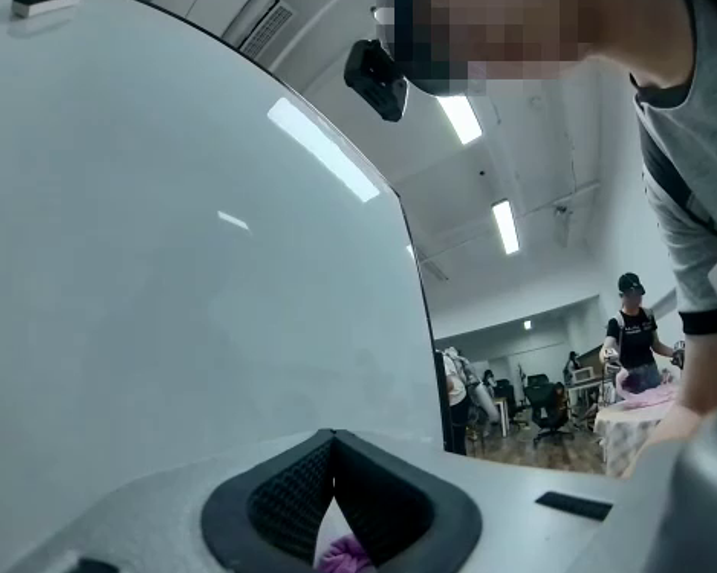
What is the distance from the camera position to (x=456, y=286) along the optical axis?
15.685 ft

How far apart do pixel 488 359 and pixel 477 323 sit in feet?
3.057

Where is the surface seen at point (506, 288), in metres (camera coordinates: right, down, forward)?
(2.855, -0.025, 4.134)

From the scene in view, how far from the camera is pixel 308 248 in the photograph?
297mm

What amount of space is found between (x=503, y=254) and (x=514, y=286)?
0.634m

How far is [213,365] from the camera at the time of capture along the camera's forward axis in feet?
0.490

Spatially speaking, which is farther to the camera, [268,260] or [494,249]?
[494,249]

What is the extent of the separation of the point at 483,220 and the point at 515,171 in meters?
1.000

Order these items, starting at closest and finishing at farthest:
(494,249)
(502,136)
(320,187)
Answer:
(320,187)
(502,136)
(494,249)

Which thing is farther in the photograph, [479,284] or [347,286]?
[479,284]

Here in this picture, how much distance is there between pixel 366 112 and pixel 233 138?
2.288m

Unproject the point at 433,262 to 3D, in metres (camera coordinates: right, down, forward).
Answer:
(1.417, -0.475, 4.341)

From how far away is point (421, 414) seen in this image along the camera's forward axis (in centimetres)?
39.5

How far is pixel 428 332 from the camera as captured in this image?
0.567m

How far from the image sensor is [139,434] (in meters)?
0.089

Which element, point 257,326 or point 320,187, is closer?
point 257,326

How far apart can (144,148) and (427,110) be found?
255.6 cm

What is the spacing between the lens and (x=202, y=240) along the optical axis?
7.05 inches

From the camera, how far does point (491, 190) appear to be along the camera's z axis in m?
2.856

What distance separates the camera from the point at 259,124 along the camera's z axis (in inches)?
12.10

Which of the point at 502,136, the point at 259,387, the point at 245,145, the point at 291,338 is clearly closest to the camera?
the point at 259,387

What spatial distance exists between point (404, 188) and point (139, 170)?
3.063 metres

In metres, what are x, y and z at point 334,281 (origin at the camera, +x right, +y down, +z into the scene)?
(-0.033, -0.007, 0.317)
